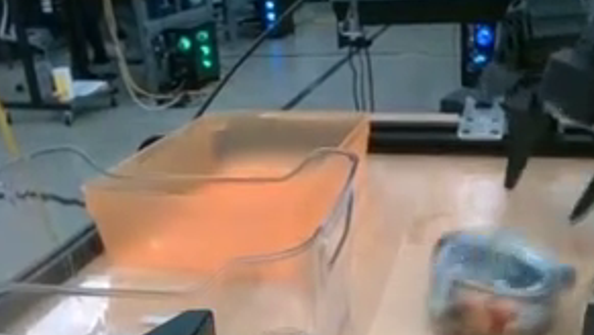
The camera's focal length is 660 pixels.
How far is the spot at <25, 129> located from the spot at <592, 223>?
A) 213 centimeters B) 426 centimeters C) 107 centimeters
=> B)
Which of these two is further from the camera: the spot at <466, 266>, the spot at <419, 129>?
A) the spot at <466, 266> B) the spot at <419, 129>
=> B)
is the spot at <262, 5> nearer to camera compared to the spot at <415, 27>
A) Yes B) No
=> B)
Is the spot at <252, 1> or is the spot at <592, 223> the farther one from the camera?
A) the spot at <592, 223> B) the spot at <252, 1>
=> B)
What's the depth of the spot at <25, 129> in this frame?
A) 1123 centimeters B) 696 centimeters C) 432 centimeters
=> C)
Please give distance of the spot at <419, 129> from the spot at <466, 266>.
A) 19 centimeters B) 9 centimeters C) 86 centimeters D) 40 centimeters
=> D)
